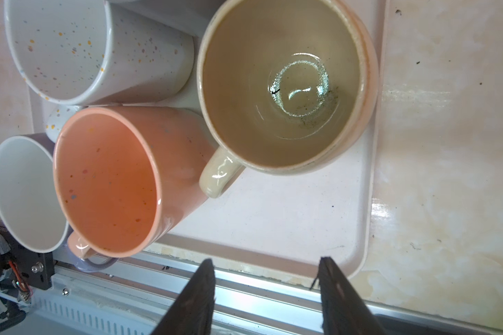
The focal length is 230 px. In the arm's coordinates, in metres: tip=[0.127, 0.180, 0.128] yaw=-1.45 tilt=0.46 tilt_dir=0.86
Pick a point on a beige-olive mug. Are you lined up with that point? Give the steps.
Beige-olive mug: pixel (283, 73)
Spot straight below the gripper: (304, 182)
Error right in the picture ≈ -0.017 m
Error up in the picture ≈ 0.086 m
Picture right, in the arm's axes = (cos(yaw), sin(yaw)) = (cos(-1.45), sin(-1.45)) = (0.121, -0.993)
Picture up, in the arm's axes = (-sin(yaw), cos(yaw)) = (0.993, 0.121)
Move = error right × picture right + error up × picture up = -0.017 × (0.121, -0.993) + 0.086 × (0.993, 0.121) = (0.083, 0.027) m
Goal = tip + move = (0.127, 0.180) + (0.083, 0.027) = (0.210, 0.207) m
Distance to move = √(0.083² + 0.027²) = 0.087 m
Lined up (within 0.02 m)? 0.087 ≥ 0.02, so no
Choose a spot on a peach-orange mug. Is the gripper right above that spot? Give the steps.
Peach-orange mug: pixel (107, 181)
Spot straight below the gripper: (304, 182)
Error right in the picture ≈ -0.147 m
Error up in the picture ≈ 0.006 m
Picture right, in the arm's axes = (cos(yaw), sin(yaw)) = (cos(-1.45), sin(-1.45)) = (0.121, -0.993)
Picture up, in the arm's axes = (-sin(yaw), cos(yaw)) = (0.993, 0.121)
Move = error right × picture right + error up × picture up = -0.147 × (0.121, -0.993) + 0.006 × (0.993, 0.121) = (-0.012, 0.147) m
Goal = tip + move = (0.127, 0.180) + (-0.012, 0.147) = (0.115, 0.327) m
Distance to move = √((-0.012)² + 0.147²) = 0.147 m
Lined up (within 0.02 m)? 0.147 ≥ 0.02, so no
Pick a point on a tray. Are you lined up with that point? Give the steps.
Tray: pixel (289, 221)
Spot straight below the gripper: (304, 182)
Error right in the picture ≈ -0.012 m
Error up in the picture ≈ -0.036 m
Picture right, in the arm's axes = (cos(yaw), sin(yaw)) = (cos(-1.45), sin(-1.45)) = (0.121, -0.993)
Picture up, in the arm's axes = (-sin(yaw), cos(yaw)) = (0.993, 0.121)
Move = error right × picture right + error up × picture up = -0.012 × (0.121, -0.993) + (-0.036) × (0.993, 0.121) = (-0.037, 0.008) m
Goal = tip + move = (0.127, 0.180) + (-0.037, 0.008) = (0.090, 0.188) m
Distance to move = √((-0.037)² + 0.008²) = 0.038 m
Lined up (within 0.02 m)? 0.038 ≥ 0.02, so no
